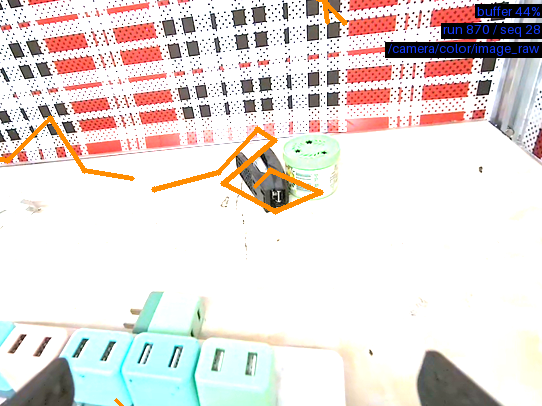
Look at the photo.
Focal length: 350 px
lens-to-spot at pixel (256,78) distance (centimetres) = 56.7
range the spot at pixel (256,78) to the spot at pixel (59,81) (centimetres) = 33.7
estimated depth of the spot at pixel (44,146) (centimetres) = 62.3
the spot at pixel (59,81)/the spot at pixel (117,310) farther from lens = spot at pixel (59,81)
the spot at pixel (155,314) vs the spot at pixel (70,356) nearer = spot at pixel (70,356)
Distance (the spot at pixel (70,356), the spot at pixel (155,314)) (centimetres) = 8.3
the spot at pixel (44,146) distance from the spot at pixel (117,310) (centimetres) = 46.3
